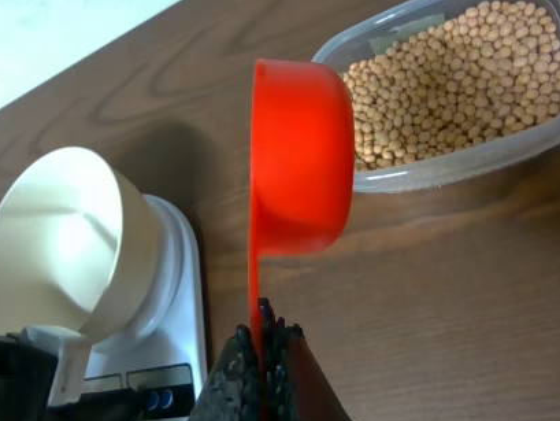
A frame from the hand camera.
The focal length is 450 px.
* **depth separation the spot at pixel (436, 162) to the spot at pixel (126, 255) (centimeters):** 5.1
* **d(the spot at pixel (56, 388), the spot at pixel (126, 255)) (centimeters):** 9.3
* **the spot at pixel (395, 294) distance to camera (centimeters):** 31.1
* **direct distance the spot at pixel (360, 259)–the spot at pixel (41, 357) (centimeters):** 21.8
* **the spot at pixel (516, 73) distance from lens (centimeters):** 26.5
